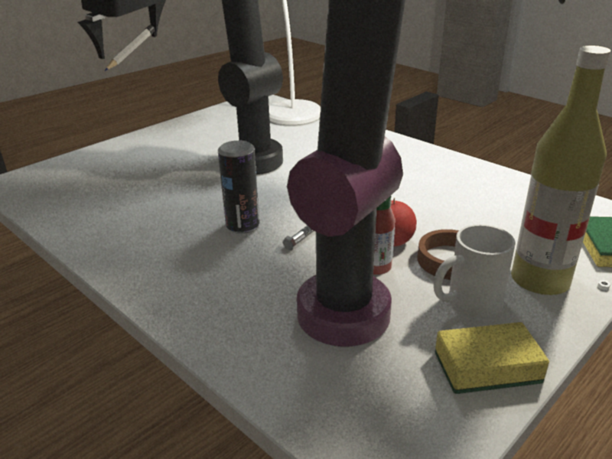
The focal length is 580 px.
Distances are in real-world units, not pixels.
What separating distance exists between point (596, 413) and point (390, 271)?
0.96 m

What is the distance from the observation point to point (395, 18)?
500mm

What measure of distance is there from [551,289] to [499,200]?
255mm

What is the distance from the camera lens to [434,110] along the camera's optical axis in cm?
231.6

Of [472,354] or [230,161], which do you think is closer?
[472,354]

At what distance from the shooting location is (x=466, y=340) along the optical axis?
627 mm

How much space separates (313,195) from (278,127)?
2.285 feet

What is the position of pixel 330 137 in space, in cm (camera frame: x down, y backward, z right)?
(-8.9, -56.1, 2.4)

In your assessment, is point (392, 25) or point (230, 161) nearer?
point (392, 25)

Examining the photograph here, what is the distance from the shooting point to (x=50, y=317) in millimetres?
1783

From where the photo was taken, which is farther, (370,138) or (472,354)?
(472,354)

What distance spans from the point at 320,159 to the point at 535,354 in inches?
12.00

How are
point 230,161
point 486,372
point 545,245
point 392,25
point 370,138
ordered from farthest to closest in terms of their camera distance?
1. point 230,161
2. point 545,245
3. point 486,372
4. point 370,138
5. point 392,25

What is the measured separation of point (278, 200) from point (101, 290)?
33.0 cm

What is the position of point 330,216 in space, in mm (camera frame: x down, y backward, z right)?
(-14, -588, 24)

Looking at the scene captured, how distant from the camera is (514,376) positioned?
602 millimetres

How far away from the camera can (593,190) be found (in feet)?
2.20

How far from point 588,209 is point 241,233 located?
47.8cm

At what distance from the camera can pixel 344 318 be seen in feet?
2.16

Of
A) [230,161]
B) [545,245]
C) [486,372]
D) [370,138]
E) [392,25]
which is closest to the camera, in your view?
[392,25]

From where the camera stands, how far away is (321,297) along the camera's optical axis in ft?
2.22

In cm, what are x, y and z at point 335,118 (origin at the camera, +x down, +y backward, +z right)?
(-10.5, -54.8, 2.8)

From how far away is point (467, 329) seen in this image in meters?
0.64
